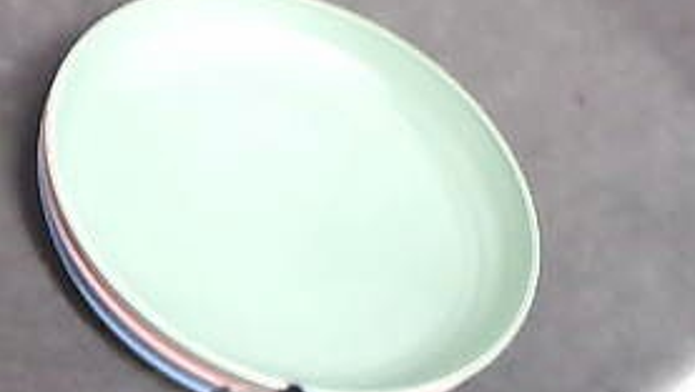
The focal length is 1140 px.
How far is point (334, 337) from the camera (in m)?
0.445
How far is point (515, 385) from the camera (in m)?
0.469
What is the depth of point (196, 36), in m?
0.502
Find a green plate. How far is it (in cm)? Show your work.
Position in the image: (284, 187)
Edge pixels: (56, 75), (525, 310)
Size in pixels = sqrt((525 - 56)^2 + (310 - 75)^2) = 525 px
Actual size ≈ 20.6 cm
Distance from the camera = focal length * actual size / size in pixels = 1140 * 20.6 / 525 = 44.7 cm
